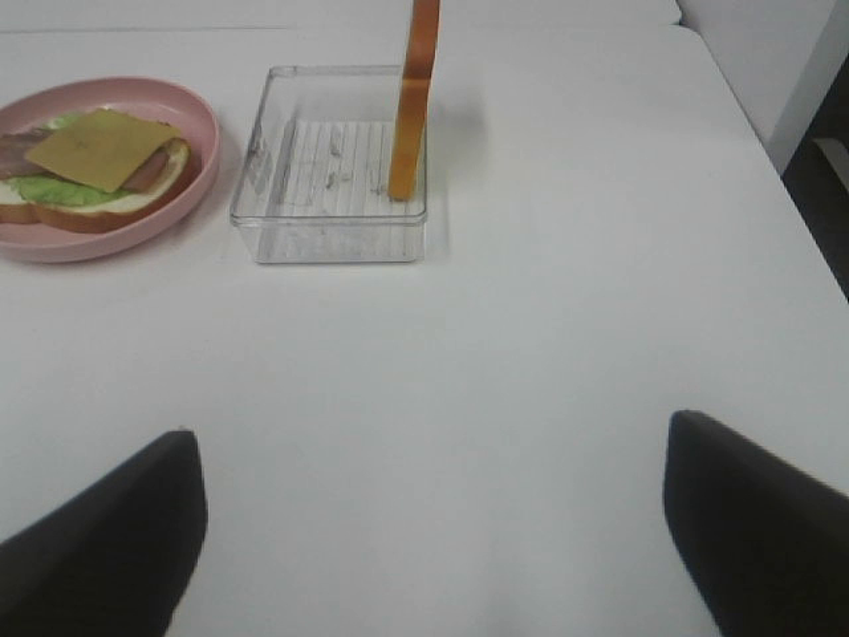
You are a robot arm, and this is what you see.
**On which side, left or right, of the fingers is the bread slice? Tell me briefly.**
Left, I think.

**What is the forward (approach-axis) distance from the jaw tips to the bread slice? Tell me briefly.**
37.0 centimeters.

